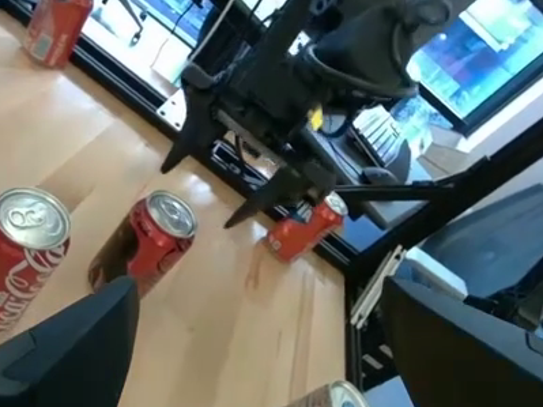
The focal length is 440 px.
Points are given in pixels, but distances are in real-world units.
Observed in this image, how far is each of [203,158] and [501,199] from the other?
1514mm

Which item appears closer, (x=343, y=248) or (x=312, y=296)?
(x=312, y=296)

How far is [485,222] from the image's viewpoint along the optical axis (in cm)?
181.9

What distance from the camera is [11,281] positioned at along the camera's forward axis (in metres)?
0.281

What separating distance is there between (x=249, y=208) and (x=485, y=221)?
64.79 inches

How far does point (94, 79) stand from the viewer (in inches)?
26.54

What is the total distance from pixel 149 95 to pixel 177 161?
1.169 ft

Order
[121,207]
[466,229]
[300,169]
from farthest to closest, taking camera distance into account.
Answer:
[466,229] > [121,207] > [300,169]

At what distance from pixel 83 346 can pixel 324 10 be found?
1.352 ft

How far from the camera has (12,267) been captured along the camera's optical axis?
274 millimetres

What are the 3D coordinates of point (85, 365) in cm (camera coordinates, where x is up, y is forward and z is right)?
(-2.7, 7.0, -3.1)

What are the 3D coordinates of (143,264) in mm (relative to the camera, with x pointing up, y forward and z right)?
(-52, 359, -108)

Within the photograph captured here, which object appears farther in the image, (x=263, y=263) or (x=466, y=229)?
(x=466, y=229)

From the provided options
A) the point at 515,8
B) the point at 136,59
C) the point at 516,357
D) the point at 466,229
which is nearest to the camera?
the point at 516,357

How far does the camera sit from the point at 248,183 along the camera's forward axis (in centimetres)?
74.3

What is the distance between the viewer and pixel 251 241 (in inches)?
26.70

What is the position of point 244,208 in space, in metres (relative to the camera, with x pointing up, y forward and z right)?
(-0.005, 0.416, -0.027)

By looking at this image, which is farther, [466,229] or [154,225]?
[466,229]

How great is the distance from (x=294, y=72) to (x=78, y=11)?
14.71 inches

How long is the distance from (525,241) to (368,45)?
1516 mm

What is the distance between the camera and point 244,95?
1.301ft

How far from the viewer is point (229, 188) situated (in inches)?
28.91

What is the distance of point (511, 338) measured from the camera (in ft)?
0.249
